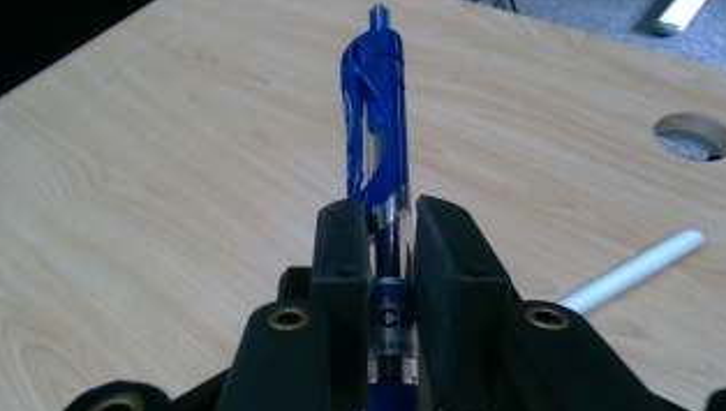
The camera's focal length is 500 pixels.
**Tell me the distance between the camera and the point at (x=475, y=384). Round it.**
Roughly 8 cm.

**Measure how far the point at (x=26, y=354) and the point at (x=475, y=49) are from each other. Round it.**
Roughly 42 cm.

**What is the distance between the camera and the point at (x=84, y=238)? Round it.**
Roughly 36 cm.

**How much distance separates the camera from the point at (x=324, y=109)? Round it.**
Roughly 42 cm.

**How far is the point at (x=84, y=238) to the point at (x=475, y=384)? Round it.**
Roughly 36 cm.

